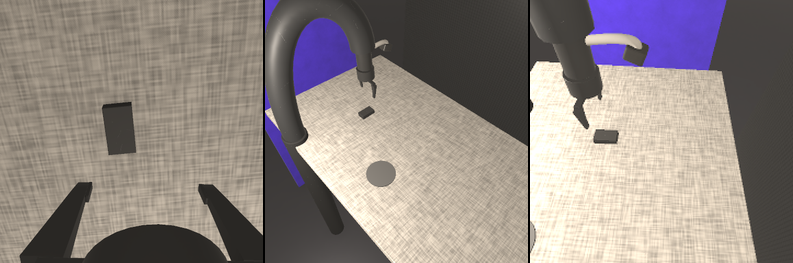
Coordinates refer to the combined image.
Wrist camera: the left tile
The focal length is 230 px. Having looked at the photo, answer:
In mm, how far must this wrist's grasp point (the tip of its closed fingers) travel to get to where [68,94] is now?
152

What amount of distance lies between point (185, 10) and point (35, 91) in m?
0.179

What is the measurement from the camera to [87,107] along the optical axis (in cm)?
26.0

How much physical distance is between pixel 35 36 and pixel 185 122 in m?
0.187

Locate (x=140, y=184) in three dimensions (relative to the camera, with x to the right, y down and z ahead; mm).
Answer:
(12, 69, 297)

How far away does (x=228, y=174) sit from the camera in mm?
295

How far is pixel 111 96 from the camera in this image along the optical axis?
0.839ft

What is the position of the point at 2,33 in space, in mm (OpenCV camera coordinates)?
(-131, -100, 230)

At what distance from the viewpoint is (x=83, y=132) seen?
27.0 cm

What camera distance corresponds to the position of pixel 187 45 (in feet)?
0.781

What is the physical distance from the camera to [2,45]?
235 millimetres

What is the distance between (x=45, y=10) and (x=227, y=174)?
0.280 metres

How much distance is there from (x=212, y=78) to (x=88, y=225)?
0.828ft

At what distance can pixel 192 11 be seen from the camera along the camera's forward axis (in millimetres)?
227

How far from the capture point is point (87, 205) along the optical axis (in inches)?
12.10

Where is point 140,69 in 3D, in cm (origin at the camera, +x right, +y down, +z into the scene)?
(1.0, -6.7, 24.6)

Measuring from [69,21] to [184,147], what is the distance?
19.0cm

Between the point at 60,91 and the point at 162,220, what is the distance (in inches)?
8.67

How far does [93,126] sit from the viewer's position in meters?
0.268
